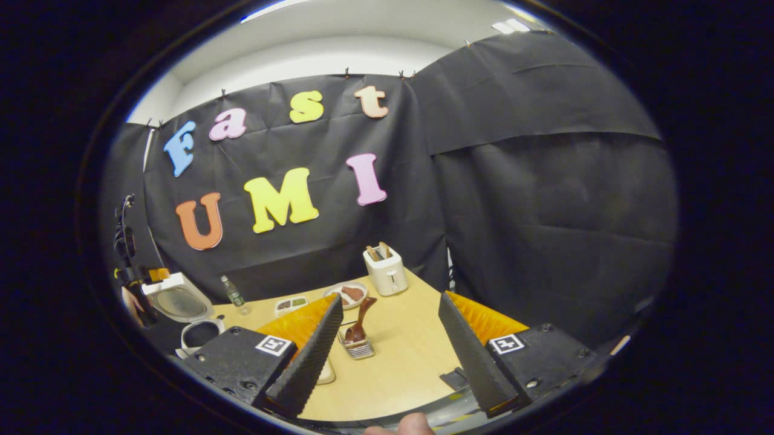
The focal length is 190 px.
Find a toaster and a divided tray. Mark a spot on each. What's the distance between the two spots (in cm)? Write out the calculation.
Toaster: pixel (385, 270), depth ≈ 69.4 cm
Divided tray: pixel (290, 304), depth ≈ 71.4 cm
Gap in the image plane ≈ 48.1 cm
Depth gap = 71.4 - 69.4 = 2.0 cm
Straight-line distance = √(gap in the image plane² + depth gap²) = √(48.1² + 2.0²) = 48.1 cm
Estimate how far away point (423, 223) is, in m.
1.184
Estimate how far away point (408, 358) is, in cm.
39.0
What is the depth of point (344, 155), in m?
1.017
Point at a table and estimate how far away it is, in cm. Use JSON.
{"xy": [399, 362], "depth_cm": 37.8}
